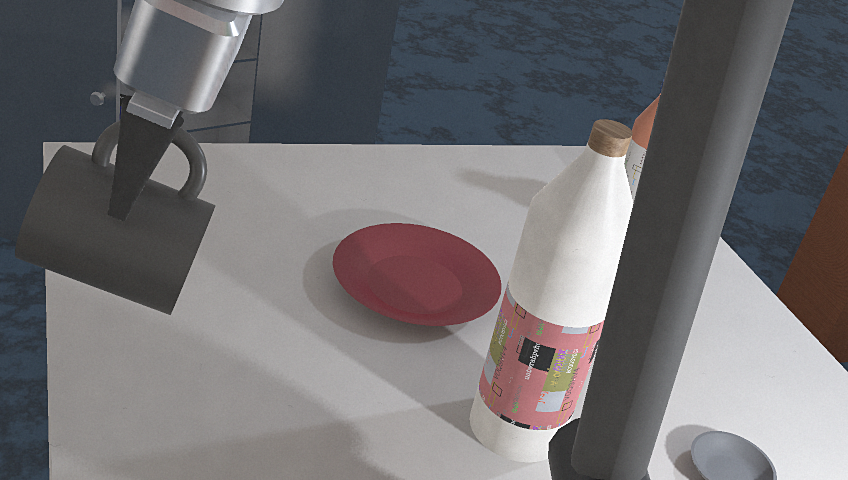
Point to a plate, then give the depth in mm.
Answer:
(417, 274), 1066 mm

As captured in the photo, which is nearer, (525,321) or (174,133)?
(174,133)

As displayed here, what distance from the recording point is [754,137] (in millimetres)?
3483

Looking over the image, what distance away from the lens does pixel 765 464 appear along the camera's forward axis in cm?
90.1

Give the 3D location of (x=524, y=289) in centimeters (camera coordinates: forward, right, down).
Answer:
(78.4, 8.1, 4.0)

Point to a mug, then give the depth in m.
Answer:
(108, 243), 0.530 m

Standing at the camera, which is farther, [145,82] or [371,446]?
[371,446]

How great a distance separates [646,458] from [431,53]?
9.992 feet

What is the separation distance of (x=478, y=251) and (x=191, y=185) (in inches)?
22.65

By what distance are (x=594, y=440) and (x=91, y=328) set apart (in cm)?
49.8

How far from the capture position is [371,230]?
1093mm

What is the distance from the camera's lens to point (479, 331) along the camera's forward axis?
39.74 inches

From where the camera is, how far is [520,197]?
125.6 centimetres

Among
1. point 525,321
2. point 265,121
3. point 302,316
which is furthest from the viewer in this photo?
point 265,121

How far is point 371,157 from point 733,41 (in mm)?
822

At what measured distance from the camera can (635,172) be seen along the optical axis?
1196 mm

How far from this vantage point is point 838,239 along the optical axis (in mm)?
2299

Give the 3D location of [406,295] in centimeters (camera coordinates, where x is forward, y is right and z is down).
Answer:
(103.1, -1.8, 5.8)

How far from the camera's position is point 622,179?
741 millimetres
